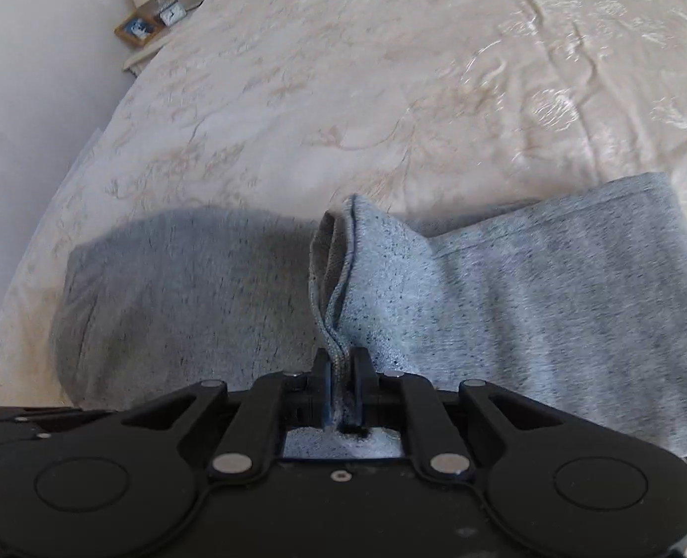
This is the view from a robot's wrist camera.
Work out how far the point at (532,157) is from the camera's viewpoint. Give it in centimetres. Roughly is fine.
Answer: roughly 25 cm
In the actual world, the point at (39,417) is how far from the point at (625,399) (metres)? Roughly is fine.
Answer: roughly 0.33 m
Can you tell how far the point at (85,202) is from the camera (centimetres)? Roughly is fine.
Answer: roughly 48 cm
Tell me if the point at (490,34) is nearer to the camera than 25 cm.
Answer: no
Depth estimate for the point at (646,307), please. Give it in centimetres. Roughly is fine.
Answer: roughly 17 cm
